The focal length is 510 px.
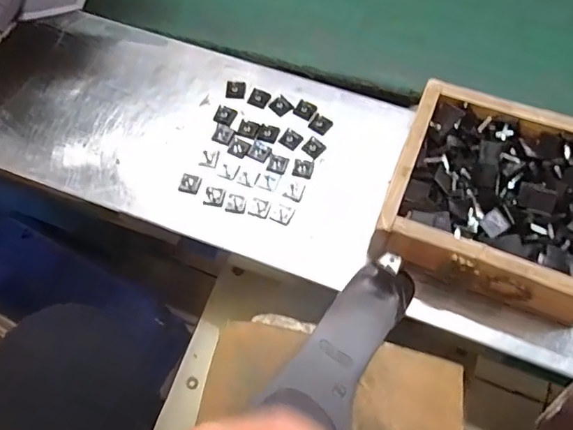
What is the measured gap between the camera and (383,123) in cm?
49.7

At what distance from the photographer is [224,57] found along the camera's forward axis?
52.4cm

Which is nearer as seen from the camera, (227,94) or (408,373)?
(408,373)

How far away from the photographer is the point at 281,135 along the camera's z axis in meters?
0.487

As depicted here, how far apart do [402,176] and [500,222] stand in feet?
0.289

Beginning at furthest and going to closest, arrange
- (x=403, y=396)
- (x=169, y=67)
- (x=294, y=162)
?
(x=169, y=67), (x=294, y=162), (x=403, y=396)

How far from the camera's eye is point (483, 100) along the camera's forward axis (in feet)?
1.418

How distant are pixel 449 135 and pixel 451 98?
0.104 ft

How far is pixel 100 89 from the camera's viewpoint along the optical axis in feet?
1.698

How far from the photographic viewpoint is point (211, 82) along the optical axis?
512mm

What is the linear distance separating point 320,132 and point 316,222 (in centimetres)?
9.3

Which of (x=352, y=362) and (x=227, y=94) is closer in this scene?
(x=352, y=362)

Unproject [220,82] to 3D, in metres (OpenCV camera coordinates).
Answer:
(-0.066, -0.133, 0.510)

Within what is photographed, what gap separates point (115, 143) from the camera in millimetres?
493

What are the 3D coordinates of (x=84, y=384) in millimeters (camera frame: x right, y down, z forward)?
(-195, 164, 489)

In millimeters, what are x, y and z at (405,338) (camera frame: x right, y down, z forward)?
(102, 107, 438)

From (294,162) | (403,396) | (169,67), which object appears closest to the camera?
(403,396)

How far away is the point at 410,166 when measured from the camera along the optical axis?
407mm

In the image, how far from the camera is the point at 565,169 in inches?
16.24

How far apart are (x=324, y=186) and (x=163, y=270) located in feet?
2.423

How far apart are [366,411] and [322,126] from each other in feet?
0.856

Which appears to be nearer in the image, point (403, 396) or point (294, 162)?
point (403, 396)

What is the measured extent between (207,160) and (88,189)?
0.114 m
